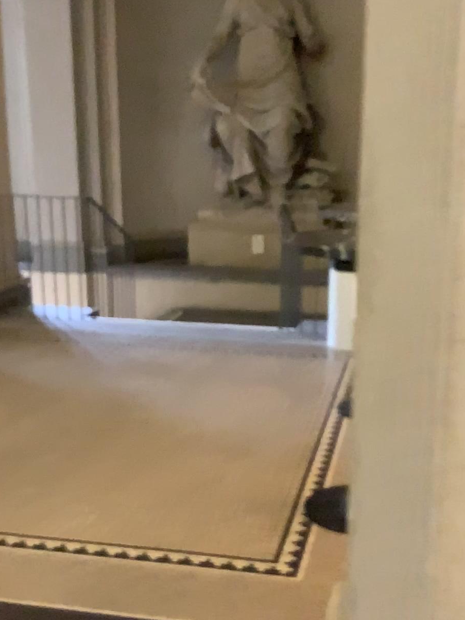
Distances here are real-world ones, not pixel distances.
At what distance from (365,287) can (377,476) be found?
0.39m

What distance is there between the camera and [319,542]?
3.02 m

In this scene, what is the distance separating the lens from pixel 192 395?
4.82 metres

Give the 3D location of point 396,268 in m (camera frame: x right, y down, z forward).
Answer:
(0.32, -0.08, 1.61)

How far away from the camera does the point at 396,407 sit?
1665 millimetres

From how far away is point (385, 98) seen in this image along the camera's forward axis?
1.55 meters

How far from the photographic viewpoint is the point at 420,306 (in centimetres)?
161

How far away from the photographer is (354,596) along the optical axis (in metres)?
1.76

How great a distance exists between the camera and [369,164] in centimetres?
161

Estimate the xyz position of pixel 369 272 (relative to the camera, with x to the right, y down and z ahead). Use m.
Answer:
(0.27, -0.07, 1.63)

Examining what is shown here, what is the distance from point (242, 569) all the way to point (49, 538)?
770 mm

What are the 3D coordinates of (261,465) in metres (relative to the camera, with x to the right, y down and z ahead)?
(0.13, 0.71, 3.80)

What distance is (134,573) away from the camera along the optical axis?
9.49ft

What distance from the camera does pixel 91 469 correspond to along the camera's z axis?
3806 millimetres
